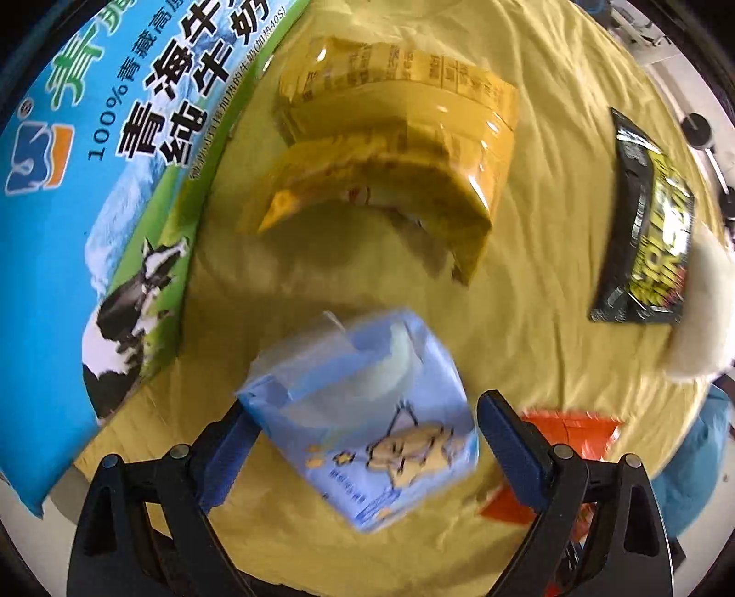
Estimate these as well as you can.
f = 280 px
**Question:** How far does the point at [410, 530] lie from the point of view of this shot?
(a) 4.5 centimeters (b) 2.5 centimeters (c) 14.7 centimeters (d) 8.1 centimeters
**Answer:** c

**Question:** What's the distance from my viewpoint to the point at [387, 425]?
(a) 4.4 centimeters (b) 8.5 centimeters (c) 2.3 centimeters (d) 16.3 centimeters
**Answer:** b

**Question:** I need the actual distance from the point at [356, 312] to the point at [519, 180], not the on-screen one.
(a) 12.1 centimeters (b) 27.9 centimeters (c) 8.0 centimeters (d) 18.4 centimeters
**Answer:** c

**Question:** Depth-wise, which is further back, the point at [221, 160] or the point at [565, 415]?
(a) the point at [221, 160] (b) the point at [565, 415]
**Answer:** b

**Question:** Estimate the camera's range to the point at [356, 312].
(a) 16.1 centimeters (b) 10.3 centimeters
**Answer:** b

**Question:** How far is the point at [519, 180] from me, looking through this camera?
(a) 15.6 centimeters (b) 8.8 centimeters
**Answer:** b

